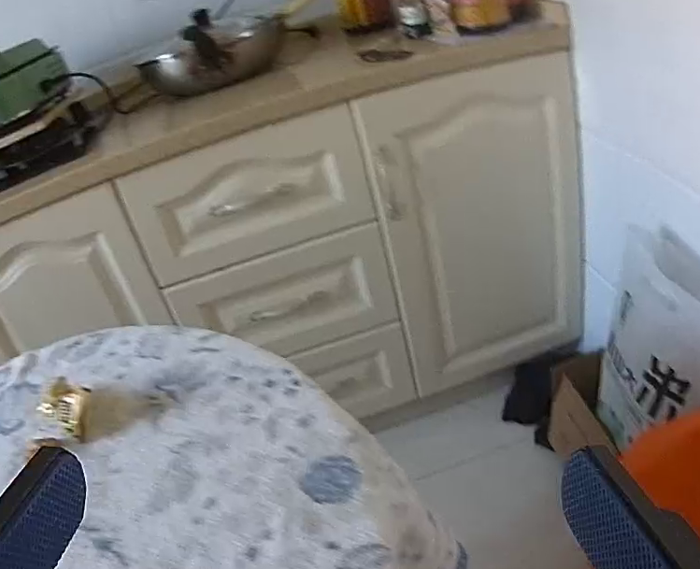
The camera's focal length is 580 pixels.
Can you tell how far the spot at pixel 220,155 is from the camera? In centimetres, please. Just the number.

85.9

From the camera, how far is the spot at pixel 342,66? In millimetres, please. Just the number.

912

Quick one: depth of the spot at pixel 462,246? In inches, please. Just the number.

41.1

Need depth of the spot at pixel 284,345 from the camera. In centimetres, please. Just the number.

106.8

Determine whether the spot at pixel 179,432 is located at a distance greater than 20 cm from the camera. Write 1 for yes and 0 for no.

1

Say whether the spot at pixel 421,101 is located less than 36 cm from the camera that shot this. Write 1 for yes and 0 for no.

0

